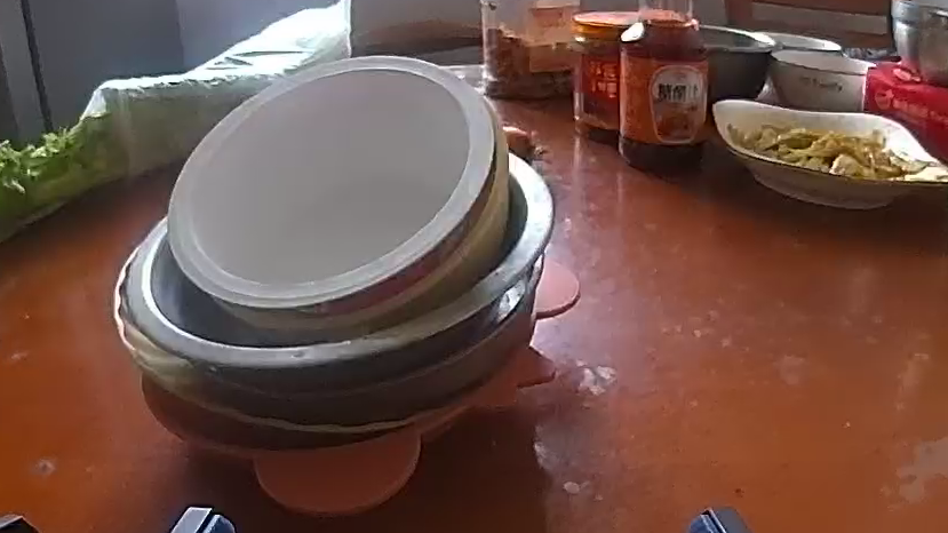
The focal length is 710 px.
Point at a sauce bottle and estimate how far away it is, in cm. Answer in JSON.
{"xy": [661, 49], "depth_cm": 42.8}
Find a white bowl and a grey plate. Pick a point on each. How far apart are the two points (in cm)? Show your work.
White bowl: at (350, 177), depth ~ 24.9 cm
Grey plate: at (172, 312), depth ~ 21.0 cm
Difference in the image plane ~ 7.1 cm
Depth difference = 24.9 - 21.0 = 3.9 cm
Distance = sqrt(difference in the image plane**2 + depth difference**2) = sqrt(7.1**2 + 3.9**2) = 8.1 cm
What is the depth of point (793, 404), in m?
0.250
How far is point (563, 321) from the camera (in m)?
0.308
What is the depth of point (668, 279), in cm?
33.6
